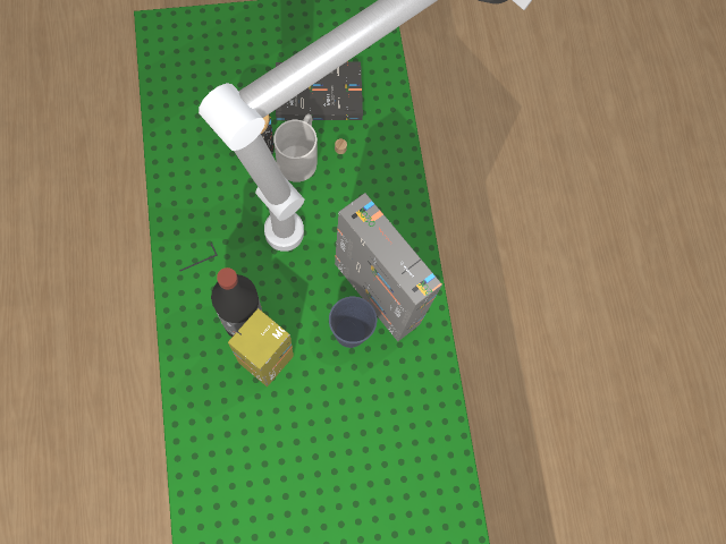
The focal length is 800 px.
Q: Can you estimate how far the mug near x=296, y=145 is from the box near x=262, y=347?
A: 0.49 m
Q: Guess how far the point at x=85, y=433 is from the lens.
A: 2.07 m
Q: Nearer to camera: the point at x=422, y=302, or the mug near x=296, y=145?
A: the point at x=422, y=302
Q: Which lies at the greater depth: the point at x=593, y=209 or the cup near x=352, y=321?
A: the point at x=593, y=209
